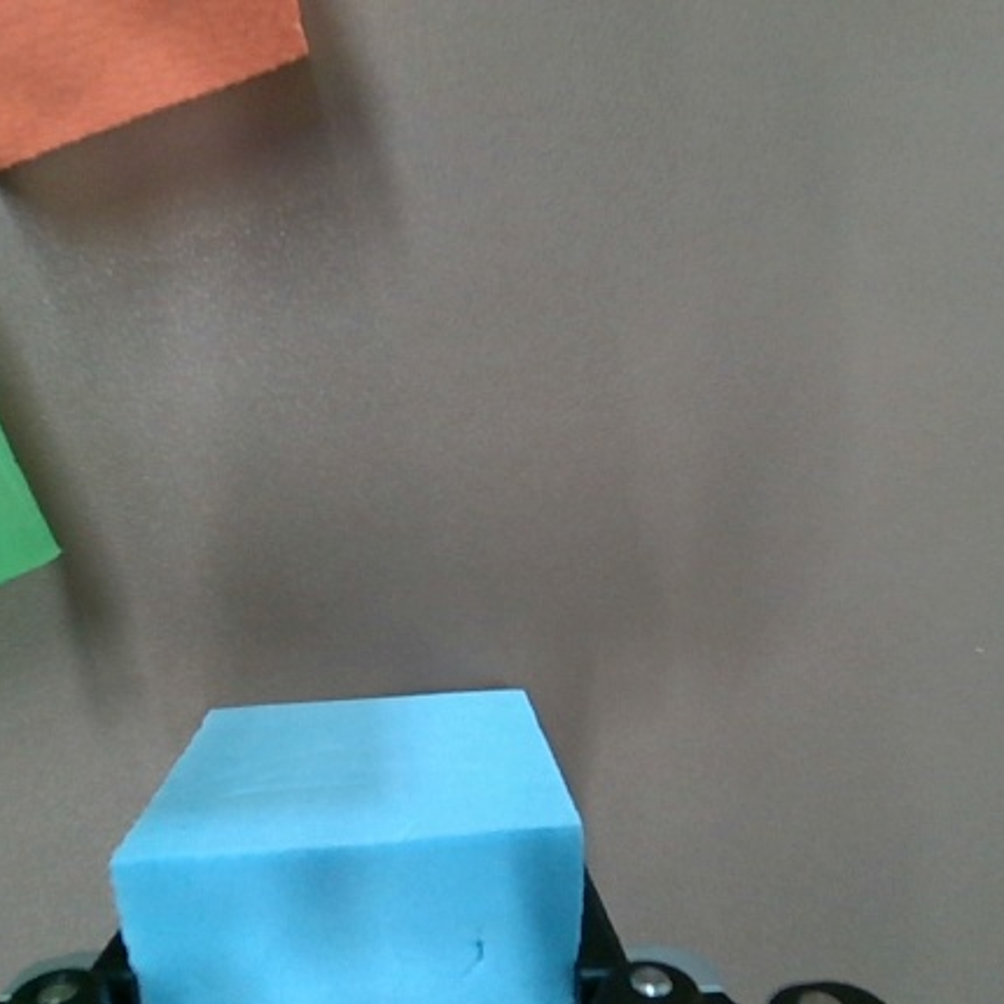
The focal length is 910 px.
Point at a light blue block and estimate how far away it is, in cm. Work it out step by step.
Pixel: (349, 876)
Endpoints: (117, 905), (580, 905)
Span in the image = 580 - 117 = 463 px
Actual span ≈ 5.8 cm
Distance = focal length · actual span / span in the image = 910 · 5.8 / 463 = 11.4 cm
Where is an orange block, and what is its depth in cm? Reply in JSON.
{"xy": [1, 82], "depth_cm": 12.3}
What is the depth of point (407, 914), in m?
0.114
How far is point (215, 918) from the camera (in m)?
0.112
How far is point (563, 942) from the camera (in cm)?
11.6
